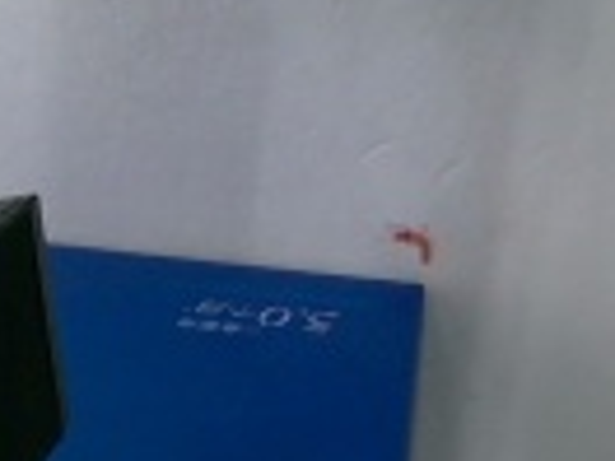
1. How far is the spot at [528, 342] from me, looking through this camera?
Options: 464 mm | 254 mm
254 mm
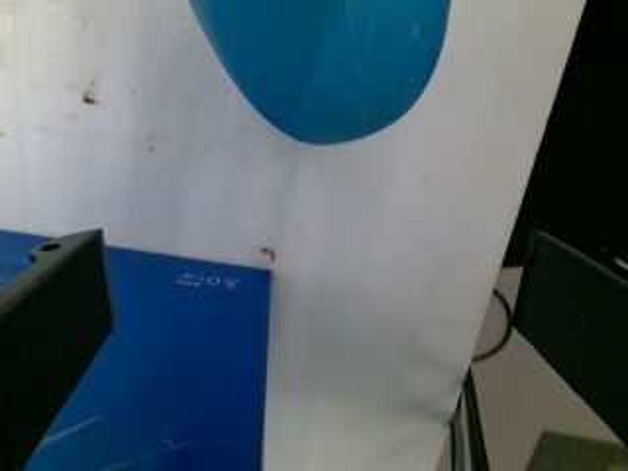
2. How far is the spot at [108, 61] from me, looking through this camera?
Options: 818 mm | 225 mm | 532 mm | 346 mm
225 mm
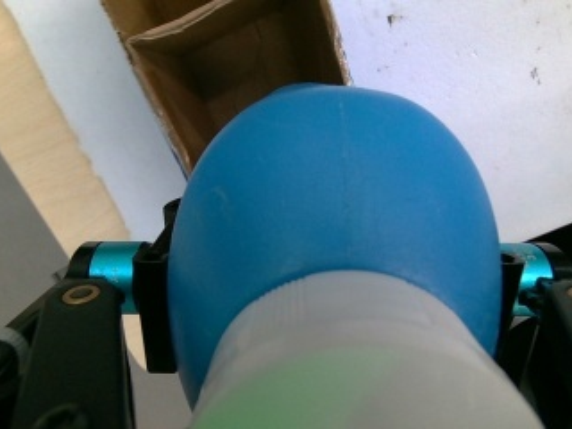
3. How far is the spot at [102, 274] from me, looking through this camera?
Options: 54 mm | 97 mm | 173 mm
97 mm
